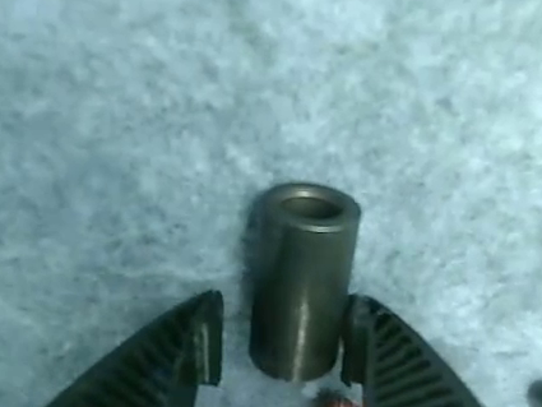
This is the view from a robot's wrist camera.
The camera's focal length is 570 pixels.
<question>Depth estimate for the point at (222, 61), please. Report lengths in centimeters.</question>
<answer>9.9 centimeters</answer>
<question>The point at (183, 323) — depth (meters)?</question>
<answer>0.107 meters</answer>
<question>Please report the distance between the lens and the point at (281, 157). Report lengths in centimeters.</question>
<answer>10.6 centimeters</answer>
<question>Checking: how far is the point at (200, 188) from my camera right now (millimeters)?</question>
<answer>109 millimeters</answer>
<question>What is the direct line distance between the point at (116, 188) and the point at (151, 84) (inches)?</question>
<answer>0.8 inches</answer>
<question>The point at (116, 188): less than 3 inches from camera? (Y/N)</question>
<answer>N</answer>
